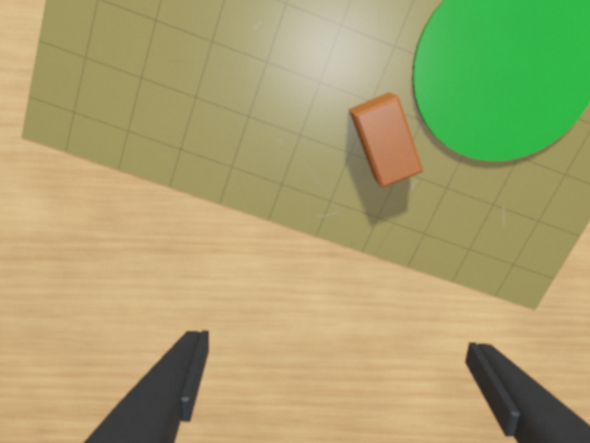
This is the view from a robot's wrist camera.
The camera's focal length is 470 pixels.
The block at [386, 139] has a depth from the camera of 0.23 m.
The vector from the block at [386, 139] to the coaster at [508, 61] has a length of 0.07 m.
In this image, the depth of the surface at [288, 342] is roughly 0.29 m.
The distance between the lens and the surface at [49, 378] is 0.30 m.
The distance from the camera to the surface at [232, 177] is 0.25 m.
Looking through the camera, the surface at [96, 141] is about 0.25 m away.
